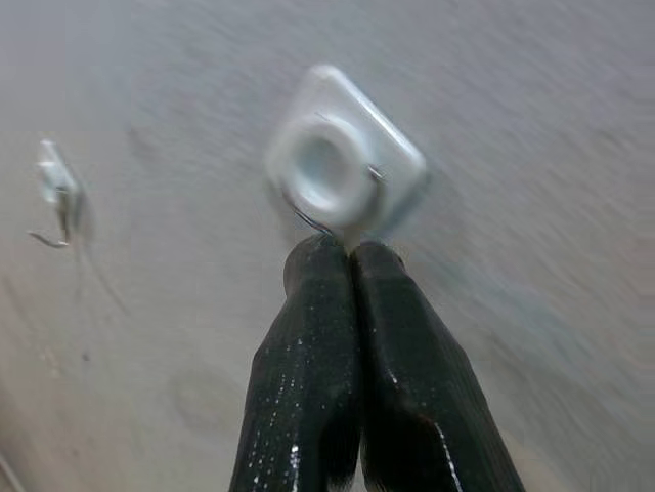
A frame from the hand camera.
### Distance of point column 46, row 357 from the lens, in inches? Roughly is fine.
18 inches

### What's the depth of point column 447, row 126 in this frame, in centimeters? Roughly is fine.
10 centimeters

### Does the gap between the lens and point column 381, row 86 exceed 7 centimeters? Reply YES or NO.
YES

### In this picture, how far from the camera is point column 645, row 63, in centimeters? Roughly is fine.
7 centimeters

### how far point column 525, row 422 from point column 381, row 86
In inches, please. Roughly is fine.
4 inches

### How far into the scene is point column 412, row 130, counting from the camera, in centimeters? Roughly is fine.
10 centimeters

